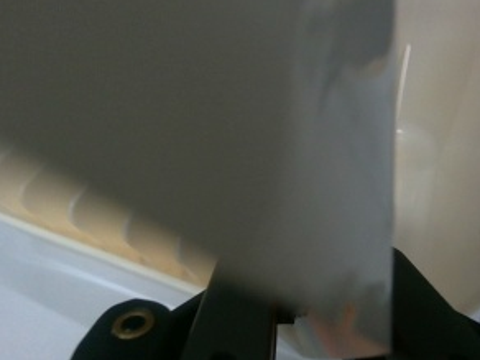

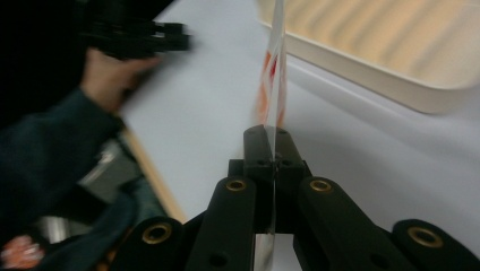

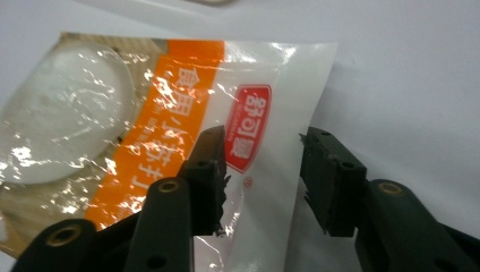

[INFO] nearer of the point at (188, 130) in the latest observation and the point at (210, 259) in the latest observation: the point at (210, 259) in the latest observation
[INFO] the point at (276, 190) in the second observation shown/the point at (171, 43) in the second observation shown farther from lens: the point at (171, 43) in the second observation shown
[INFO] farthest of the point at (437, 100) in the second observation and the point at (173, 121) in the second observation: the point at (173, 121) in the second observation
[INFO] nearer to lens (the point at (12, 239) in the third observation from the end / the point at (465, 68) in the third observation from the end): the point at (465, 68) in the third observation from the end
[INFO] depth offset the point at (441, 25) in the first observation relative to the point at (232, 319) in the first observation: 96 mm
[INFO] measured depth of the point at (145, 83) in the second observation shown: 418 mm
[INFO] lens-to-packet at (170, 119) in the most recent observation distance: 144 mm
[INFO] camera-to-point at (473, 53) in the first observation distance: 148 mm
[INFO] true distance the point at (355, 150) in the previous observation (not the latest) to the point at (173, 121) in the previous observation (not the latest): 235 mm
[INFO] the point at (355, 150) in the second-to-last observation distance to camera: 228 mm
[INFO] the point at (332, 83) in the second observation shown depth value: 271 mm
